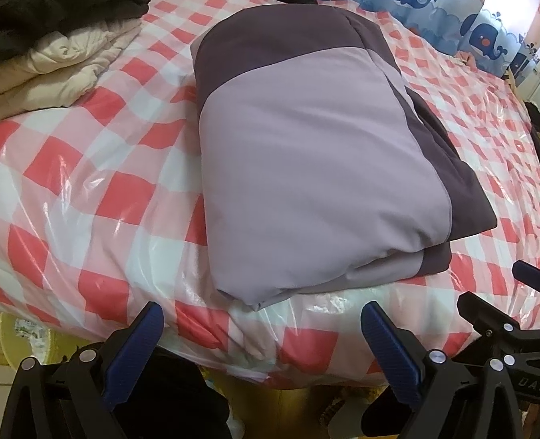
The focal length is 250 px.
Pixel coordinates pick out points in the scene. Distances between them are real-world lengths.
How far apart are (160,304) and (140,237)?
0.067 metres

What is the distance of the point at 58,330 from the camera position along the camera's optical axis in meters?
0.188

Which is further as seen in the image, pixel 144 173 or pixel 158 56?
pixel 158 56

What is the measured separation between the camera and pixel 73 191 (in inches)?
7.93

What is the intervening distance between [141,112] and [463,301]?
421mm

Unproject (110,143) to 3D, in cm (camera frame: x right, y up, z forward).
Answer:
(-19.4, 9.8, 24.9)

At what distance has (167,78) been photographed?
0.359 m

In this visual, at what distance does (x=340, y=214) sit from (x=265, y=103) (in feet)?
0.339

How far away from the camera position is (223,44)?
23.4cm

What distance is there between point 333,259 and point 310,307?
90 millimetres

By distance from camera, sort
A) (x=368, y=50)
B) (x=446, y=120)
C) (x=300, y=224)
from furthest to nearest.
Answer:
(x=446, y=120) > (x=368, y=50) > (x=300, y=224)

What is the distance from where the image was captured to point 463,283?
0.845 ft

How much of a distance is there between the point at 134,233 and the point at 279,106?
17.5cm

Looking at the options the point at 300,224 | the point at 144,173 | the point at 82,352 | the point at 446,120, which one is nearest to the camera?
the point at 82,352

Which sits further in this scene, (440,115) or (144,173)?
(440,115)

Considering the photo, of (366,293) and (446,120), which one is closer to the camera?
(366,293)

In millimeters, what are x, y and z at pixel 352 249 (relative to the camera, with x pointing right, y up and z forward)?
(52, -18, 150)

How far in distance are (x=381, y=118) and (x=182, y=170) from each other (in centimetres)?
21.6

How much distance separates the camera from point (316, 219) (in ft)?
0.504

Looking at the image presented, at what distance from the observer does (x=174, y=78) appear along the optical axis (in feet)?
1.219

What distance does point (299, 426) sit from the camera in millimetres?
498

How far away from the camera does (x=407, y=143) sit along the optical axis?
171mm

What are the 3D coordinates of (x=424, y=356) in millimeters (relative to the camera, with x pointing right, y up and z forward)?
(53, -44, 61)
